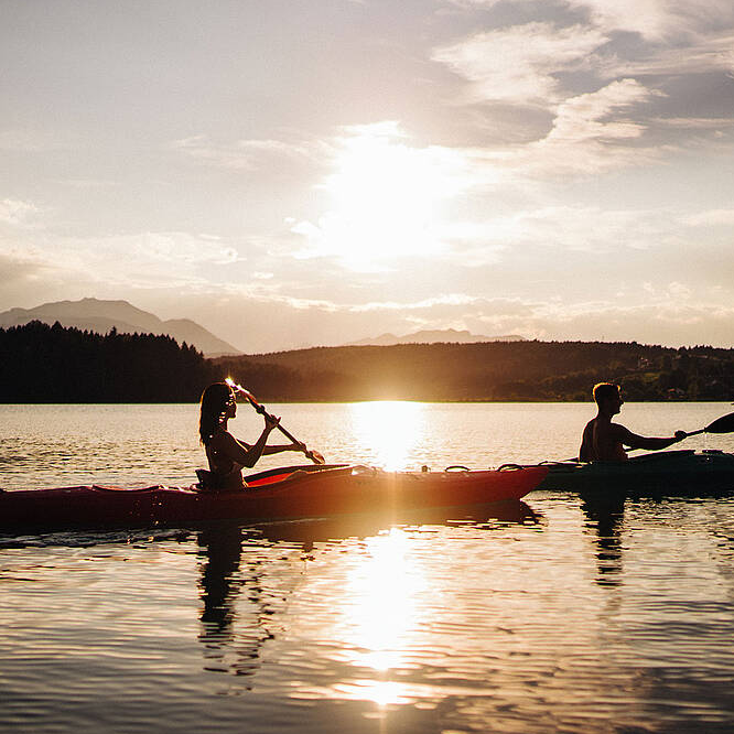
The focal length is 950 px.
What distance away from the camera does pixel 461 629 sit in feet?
30.8

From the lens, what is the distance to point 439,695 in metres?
7.21

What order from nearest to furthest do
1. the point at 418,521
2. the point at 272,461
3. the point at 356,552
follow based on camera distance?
the point at 356,552 < the point at 418,521 < the point at 272,461

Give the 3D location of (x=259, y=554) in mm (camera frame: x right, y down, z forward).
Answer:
(-1596, 2794, 14243)

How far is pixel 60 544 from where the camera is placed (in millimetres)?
14465

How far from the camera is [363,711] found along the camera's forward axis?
6.83m

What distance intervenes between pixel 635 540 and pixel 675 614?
5833 mm

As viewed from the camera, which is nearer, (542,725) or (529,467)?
(542,725)

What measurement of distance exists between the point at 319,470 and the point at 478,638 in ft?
28.9

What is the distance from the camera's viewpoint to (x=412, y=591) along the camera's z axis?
11475mm

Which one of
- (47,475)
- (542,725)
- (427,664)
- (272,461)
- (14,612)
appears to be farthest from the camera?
(272,461)

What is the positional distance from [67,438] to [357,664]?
47.0 m

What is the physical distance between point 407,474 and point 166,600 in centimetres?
807

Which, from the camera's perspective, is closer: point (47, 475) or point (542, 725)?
point (542, 725)

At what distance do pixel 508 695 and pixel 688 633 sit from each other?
2.72m

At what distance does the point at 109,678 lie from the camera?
7.65 metres

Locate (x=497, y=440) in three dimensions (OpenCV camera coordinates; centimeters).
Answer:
(761, 428, 5556)

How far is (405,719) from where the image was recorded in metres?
6.66

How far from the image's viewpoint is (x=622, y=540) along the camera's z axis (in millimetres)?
15650

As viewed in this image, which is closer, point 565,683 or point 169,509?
point 565,683

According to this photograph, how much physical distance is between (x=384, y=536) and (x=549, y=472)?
19.1 ft

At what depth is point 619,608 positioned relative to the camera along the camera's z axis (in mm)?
10247

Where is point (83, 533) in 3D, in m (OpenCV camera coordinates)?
(-4.54, 2.67, 15.35)
